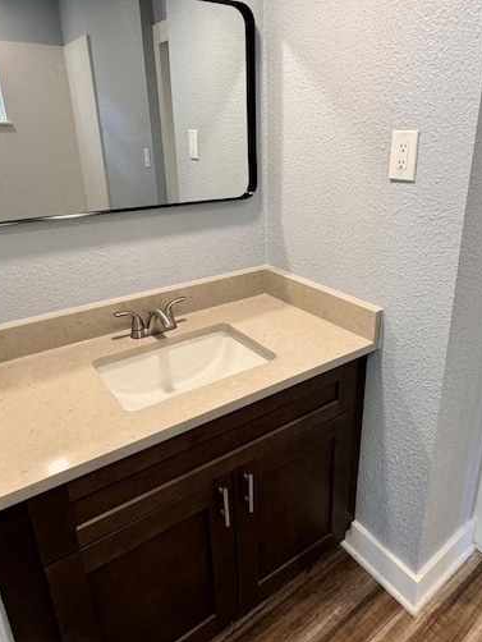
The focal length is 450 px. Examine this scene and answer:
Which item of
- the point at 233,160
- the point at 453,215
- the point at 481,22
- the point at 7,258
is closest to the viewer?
the point at 481,22

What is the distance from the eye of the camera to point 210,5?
4.32ft

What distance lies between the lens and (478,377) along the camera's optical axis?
1.30 metres

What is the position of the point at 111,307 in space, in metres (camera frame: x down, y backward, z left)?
(-0.05, -1.42, 0.39)

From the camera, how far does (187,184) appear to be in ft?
4.77

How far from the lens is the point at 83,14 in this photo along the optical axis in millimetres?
1154

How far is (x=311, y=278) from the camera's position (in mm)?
1523

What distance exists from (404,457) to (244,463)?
0.51m

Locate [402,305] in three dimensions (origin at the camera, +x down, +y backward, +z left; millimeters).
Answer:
(-48, -1223, -451)

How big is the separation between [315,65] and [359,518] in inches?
59.4

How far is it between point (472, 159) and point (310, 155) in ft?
1.78

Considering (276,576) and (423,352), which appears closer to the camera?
(423,352)

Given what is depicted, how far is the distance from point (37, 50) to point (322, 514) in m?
1.58

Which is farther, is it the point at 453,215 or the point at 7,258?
the point at 7,258

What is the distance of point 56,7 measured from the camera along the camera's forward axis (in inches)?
44.1

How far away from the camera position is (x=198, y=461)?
1.12m

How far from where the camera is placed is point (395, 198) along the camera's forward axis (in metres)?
1.15

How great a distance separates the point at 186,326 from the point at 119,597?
740 millimetres

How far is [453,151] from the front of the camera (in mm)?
977

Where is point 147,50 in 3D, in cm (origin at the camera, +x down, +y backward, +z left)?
(-79, -128, 27)

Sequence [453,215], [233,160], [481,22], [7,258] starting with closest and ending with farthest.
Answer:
[481,22] → [453,215] → [7,258] → [233,160]

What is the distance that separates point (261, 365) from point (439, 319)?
48cm
